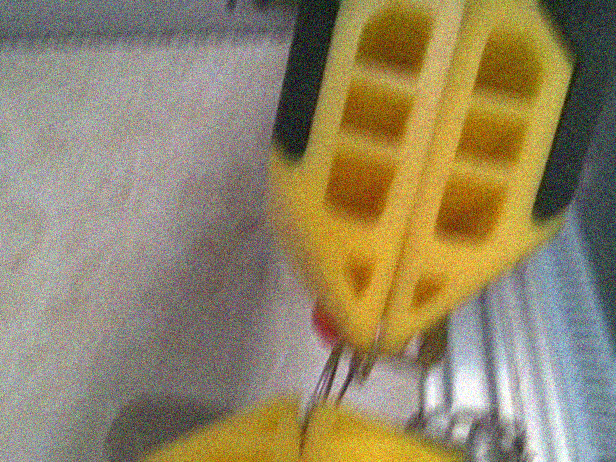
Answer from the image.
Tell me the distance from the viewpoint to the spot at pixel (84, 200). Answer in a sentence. It's 48.8 cm away.
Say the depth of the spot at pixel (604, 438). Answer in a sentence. It's 30.2 cm away.
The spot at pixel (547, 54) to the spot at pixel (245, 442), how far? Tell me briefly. Roughly 7.7 cm.
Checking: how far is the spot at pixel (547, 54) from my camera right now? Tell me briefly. 8.0 cm from the camera.
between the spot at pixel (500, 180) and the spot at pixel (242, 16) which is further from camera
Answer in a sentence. My answer is the spot at pixel (242, 16).
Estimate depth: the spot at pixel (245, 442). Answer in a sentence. That's 7.3 cm.
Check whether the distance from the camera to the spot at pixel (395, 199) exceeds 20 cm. no
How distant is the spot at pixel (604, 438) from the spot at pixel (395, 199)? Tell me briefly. approx 30.9 cm
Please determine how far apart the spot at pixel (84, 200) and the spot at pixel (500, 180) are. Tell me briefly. Looks like 48.0 cm.
